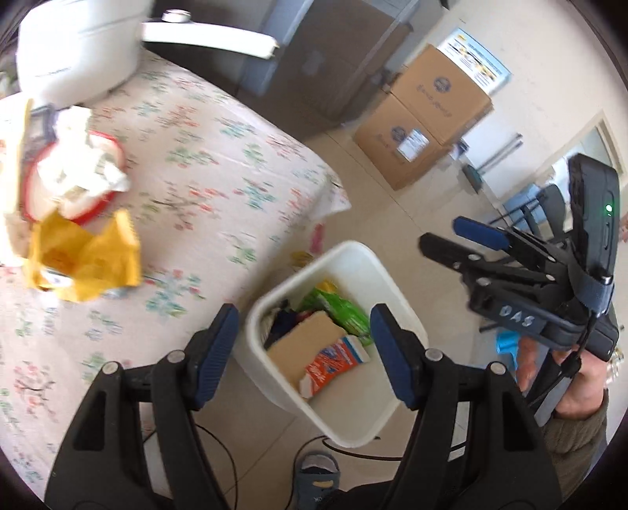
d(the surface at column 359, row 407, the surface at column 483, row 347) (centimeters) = 102.9
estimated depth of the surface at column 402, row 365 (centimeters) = 7.3
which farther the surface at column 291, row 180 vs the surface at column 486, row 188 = surface at column 486, row 188
